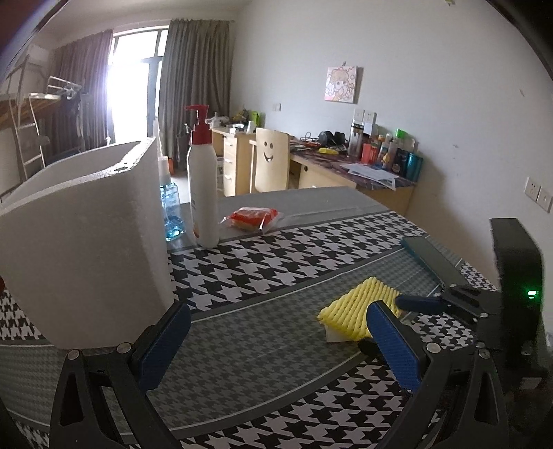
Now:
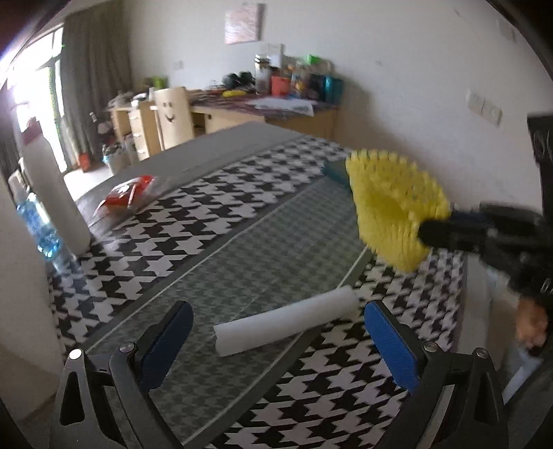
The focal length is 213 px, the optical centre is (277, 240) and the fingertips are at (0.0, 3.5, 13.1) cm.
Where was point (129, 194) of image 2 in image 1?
[261, 219]
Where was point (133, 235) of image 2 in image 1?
[260, 249]
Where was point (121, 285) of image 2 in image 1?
[251, 281]
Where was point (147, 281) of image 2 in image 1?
[274, 284]
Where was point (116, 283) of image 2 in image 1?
[246, 278]
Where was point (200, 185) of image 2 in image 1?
[313, 230]
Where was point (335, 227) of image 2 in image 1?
[404, 284]
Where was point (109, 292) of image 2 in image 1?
[238, 283]
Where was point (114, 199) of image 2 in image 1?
[243, 217]
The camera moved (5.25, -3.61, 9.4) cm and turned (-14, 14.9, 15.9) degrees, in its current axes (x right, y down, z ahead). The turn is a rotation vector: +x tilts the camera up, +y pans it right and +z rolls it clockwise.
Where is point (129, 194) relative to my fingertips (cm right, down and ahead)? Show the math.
Same point in image 1: (261, 219)
Lens distortion: too large to triangulate
Depth by eye ≈ 21.4 cm
Right of the camera ≈ -18.5 cm
Down from the camera ≈ -5.7 cm
From the fingertips = (right, down, depth) − fingertips = (-18.5, -5.7, 21.4) − (0.0, 3.5, 13.1) = (-18.5, -9.2, 8.3) cm
If I closed now, would that point be between the fingertips? no
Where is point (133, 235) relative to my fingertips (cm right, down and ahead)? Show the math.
Same point in image 1: (260, 249)
Lens distortion: too large to triangulate
Depth by eye ≈ 19.8 cm
Right of the camera ≈ -16.1 cm
Down from the camera ≈ -0.6 cm
From the fingertips = (right, down, depth) − fingertips = (-16.1, -0.6, 19.8) − (0.0, 3.5, 13.1) = (-16.1, -4.1, 6.7) cm
If I closed now, would that point be between the fingertips? no
